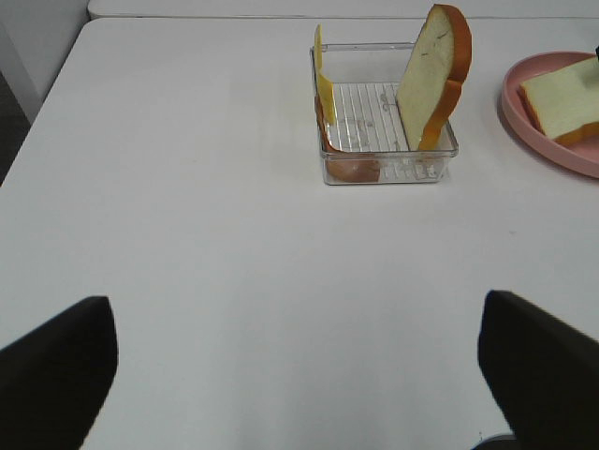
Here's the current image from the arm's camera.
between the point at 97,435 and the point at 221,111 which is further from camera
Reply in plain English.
Of the pair the point at 97,435 and the point at 221,111, the one farther out is the point at 221,111.
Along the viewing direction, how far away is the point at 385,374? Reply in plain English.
The point at 385,374 is at a depth of 35.1 cm.
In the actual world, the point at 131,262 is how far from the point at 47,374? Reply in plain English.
The distance from the point at 131,262 to the point at 47,374 is 33.7 cm.
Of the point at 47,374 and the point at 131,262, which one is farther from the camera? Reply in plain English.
Comparing how far the point at 131,262 and the point at 47,374 are from the camera, the farther is the point at 131,262.
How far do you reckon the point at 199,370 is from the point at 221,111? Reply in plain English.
Measured point to point, the point at 199,370 and the point at 221,111 are 31.0 cm apart.
